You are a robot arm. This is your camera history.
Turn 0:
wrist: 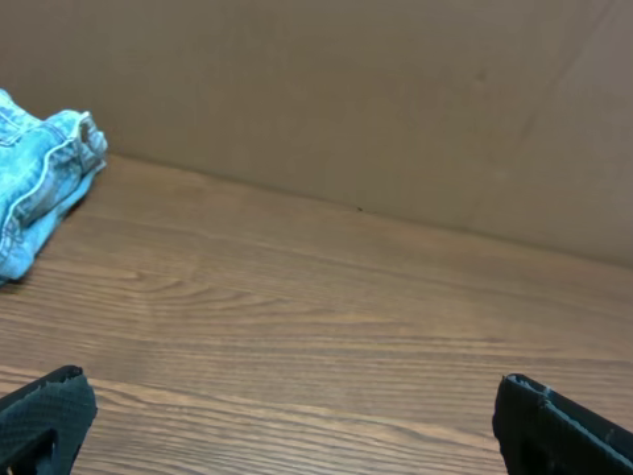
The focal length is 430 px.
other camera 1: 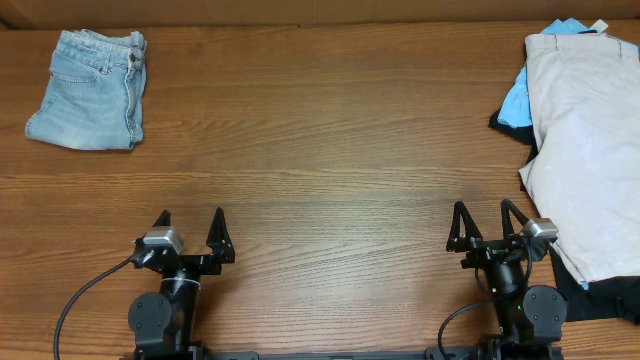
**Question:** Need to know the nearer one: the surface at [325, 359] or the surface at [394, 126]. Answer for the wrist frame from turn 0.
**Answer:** surface at [325, 359]

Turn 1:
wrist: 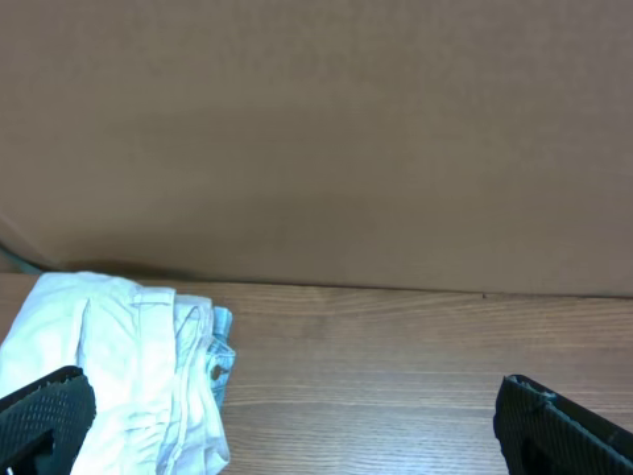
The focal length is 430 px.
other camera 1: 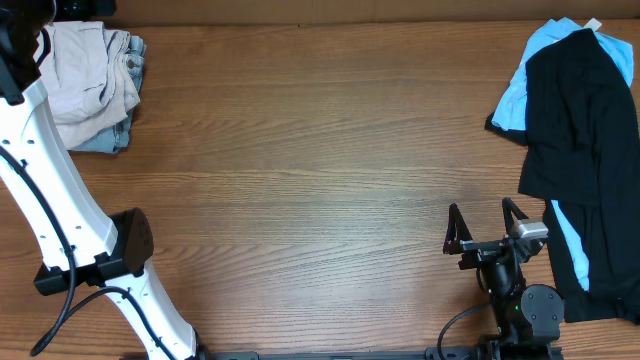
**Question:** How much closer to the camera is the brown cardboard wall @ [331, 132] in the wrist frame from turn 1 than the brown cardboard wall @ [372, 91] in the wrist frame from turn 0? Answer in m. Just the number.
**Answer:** 0.195

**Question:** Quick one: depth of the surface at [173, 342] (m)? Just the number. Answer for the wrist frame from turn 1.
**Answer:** 0.472

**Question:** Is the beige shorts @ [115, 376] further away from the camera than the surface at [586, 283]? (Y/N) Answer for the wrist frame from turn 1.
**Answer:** N.

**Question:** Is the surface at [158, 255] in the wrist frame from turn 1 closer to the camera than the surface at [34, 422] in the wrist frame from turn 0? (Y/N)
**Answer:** N.

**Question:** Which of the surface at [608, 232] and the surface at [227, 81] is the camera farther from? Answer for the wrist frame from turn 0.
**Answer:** surface at [608, 232]

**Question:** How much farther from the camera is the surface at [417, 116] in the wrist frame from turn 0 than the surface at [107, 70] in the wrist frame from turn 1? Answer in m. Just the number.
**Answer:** 0.266

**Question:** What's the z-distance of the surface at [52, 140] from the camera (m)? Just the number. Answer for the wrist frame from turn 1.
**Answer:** 0.378

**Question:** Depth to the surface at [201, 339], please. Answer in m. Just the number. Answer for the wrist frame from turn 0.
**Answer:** 0.336

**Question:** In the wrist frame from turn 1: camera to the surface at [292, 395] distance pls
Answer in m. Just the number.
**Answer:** 0.538

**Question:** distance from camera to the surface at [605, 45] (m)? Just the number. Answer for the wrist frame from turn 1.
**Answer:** 0.283

